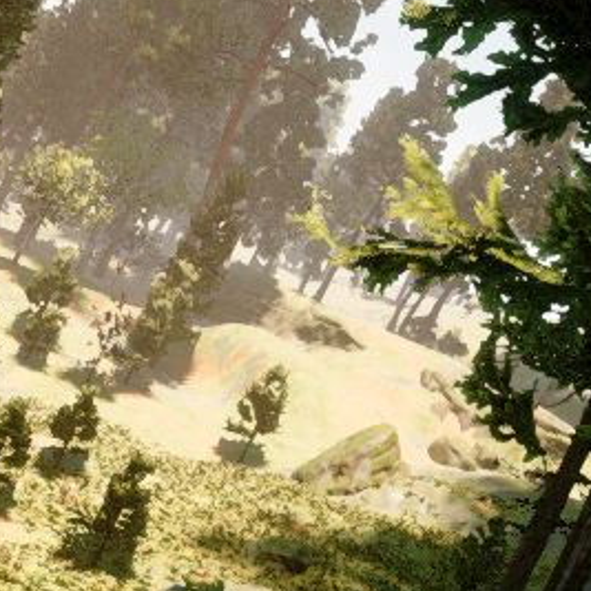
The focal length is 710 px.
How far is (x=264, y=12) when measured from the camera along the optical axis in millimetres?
71287

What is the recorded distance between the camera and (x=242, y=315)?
74747mm

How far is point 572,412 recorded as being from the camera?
71.5 metres

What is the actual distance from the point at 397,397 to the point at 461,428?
623cm

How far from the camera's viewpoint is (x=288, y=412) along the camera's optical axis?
51121 mm

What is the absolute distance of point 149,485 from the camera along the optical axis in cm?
2847

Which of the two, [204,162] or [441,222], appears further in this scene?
[204,162]

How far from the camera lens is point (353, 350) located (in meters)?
66.0

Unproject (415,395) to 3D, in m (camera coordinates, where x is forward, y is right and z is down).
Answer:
(62.19, 10.75, 8.95)

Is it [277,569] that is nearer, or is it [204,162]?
[277,569]

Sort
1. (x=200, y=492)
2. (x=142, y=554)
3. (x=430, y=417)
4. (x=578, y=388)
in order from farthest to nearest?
(x=430, y=417), (x=200, y=492), (x=142, y=554), (x=578, y=388)

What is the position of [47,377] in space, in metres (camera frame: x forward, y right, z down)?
(41.43, -14.18, 4.81)

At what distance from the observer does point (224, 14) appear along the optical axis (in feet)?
241

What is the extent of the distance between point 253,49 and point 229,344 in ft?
107

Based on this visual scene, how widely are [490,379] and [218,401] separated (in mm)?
36859

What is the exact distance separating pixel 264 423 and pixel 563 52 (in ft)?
120

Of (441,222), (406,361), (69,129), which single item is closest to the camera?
(441,222)

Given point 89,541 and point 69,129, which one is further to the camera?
point 69,129

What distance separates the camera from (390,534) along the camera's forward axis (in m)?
29.8

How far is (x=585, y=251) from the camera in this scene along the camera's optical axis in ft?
55.2

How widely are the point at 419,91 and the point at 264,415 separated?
4811 cm

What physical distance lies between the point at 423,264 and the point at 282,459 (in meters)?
37.1

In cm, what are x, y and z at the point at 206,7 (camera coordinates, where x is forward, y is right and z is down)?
(6292, -752, -2489)
